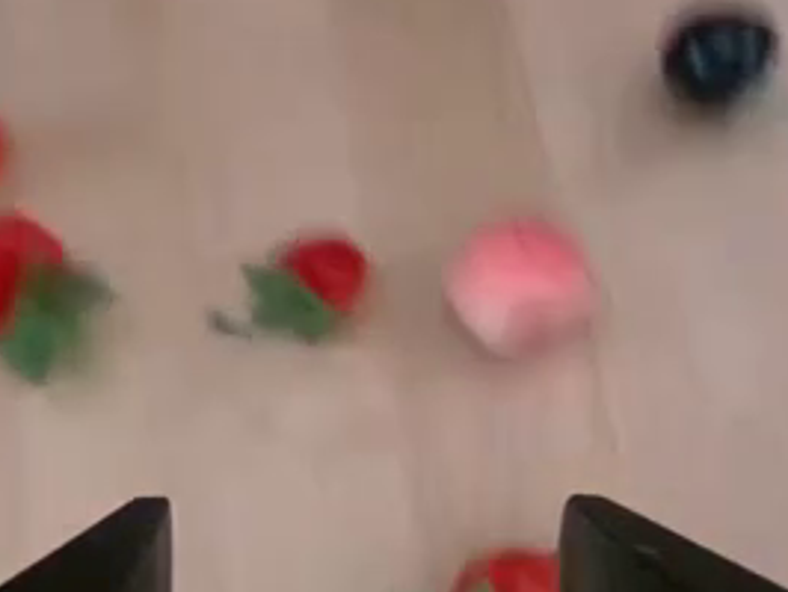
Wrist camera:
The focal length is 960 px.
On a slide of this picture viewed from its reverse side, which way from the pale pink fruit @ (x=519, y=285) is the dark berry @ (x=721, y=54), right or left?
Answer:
left
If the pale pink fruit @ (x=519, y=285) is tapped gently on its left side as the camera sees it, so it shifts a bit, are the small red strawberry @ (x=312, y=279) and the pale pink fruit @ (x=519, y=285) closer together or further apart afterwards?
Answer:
further apart
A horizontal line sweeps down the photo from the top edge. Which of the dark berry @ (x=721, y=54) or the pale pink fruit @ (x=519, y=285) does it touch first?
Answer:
the dark berry
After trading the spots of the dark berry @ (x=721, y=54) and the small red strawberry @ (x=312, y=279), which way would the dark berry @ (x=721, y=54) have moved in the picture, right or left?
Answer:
left
